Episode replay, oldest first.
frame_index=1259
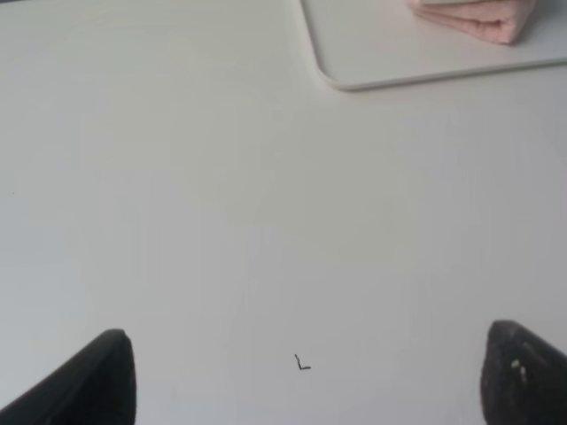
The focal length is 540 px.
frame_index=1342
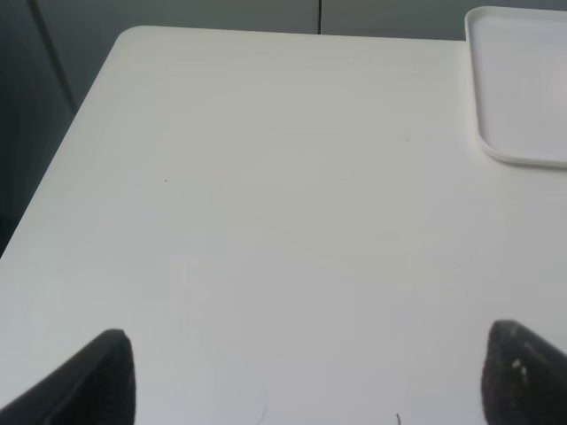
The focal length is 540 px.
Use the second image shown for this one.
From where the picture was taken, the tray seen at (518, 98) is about 57.1 cm away.
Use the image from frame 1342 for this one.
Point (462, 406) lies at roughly 36.6 cm from the camera.
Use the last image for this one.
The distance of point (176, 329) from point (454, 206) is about 26.1 cm.
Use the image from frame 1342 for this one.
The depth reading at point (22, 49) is 77.3 cm.
